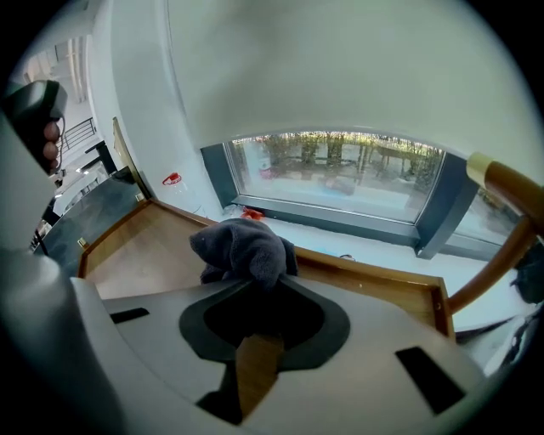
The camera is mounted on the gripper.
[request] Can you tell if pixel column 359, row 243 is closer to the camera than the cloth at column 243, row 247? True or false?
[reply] False.
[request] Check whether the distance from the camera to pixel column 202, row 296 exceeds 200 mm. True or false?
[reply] False.
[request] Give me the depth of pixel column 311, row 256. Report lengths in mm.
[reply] 122 mm.
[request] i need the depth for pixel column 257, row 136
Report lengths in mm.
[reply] 297 mm.
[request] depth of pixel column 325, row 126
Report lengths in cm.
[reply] 21.4 cm.
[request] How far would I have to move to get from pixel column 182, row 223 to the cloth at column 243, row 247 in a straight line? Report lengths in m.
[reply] 0.192 m.
